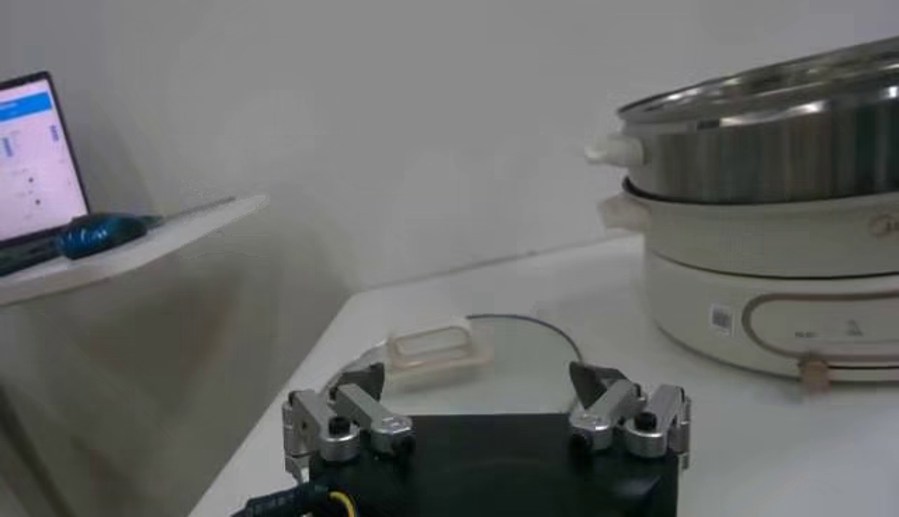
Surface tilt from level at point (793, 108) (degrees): 87°
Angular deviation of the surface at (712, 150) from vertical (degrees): 2°
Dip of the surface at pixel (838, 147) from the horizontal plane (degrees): 90°
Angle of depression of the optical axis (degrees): 17°
